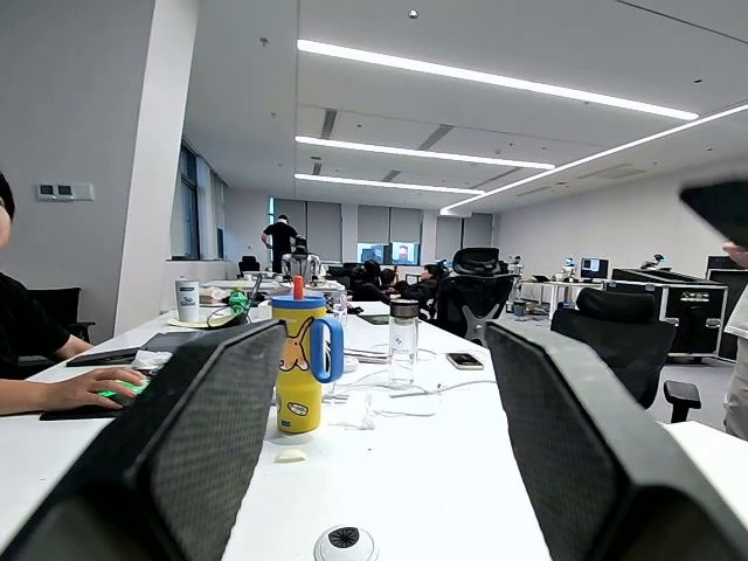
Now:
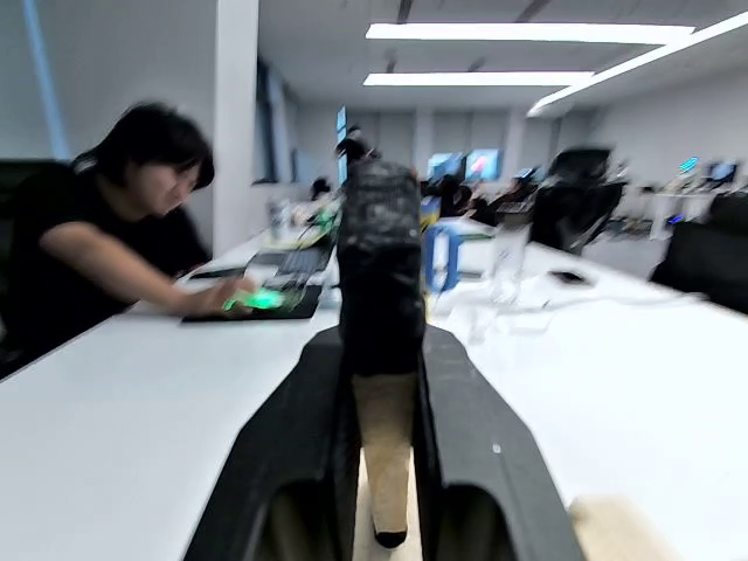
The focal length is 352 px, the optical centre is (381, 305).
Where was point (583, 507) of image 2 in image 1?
out of view
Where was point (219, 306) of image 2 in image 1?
[93, 398]
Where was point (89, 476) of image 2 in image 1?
out of view
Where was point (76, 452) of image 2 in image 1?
out of view
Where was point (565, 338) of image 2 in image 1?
[448, 421]
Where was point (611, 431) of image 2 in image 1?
[471, 517]
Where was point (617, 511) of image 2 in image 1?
out of view
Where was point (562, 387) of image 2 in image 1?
[436, 473]
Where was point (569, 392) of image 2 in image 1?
[442, 478]
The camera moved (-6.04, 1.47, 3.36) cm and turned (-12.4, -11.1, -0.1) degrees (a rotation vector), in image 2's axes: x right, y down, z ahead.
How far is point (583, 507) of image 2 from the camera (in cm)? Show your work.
Match in image 1: out of view, so can't triangulate
Depth ~ 24.3 cm
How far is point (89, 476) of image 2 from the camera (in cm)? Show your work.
Match in image 1: out of view, so can't triangulate
Depth ~ 30.1 cm
